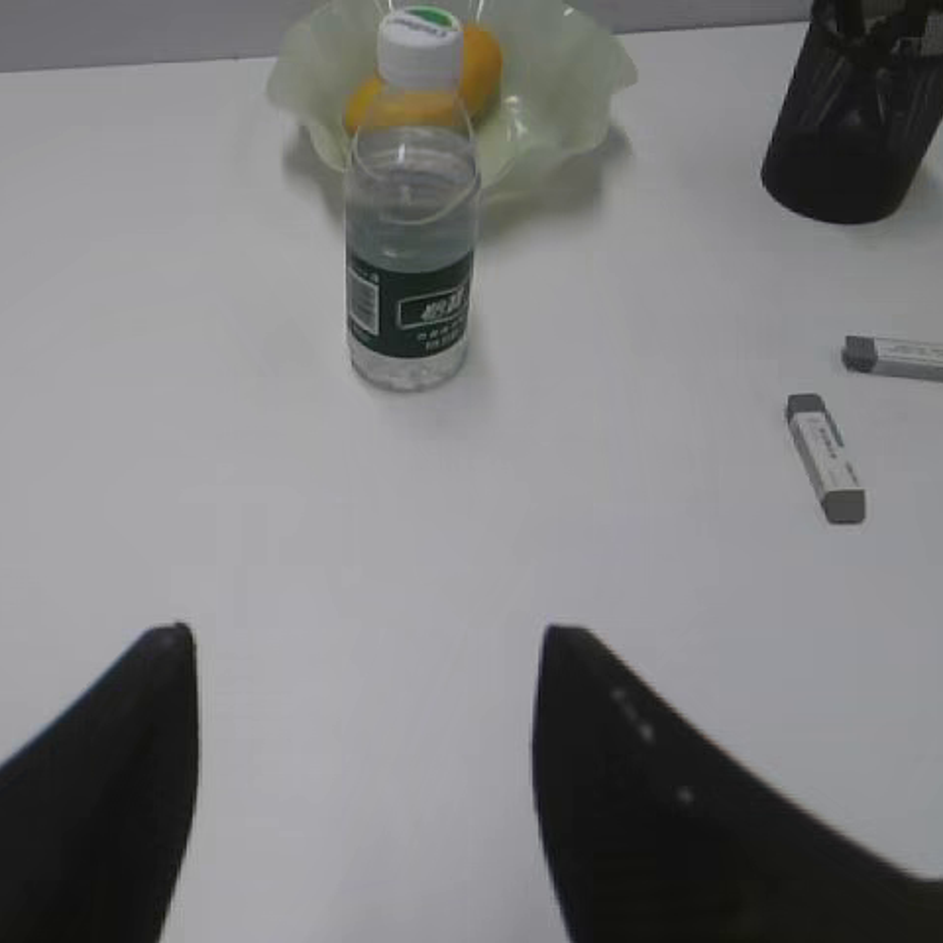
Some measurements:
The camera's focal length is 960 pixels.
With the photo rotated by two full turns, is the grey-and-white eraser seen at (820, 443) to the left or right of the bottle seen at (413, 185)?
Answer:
Right.
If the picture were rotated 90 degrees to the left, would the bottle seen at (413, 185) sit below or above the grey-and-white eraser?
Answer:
Below.
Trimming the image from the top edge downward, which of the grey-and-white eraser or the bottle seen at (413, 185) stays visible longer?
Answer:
The grey-and-white eraser.
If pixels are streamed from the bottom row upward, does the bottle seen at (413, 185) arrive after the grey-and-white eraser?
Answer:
Yes.
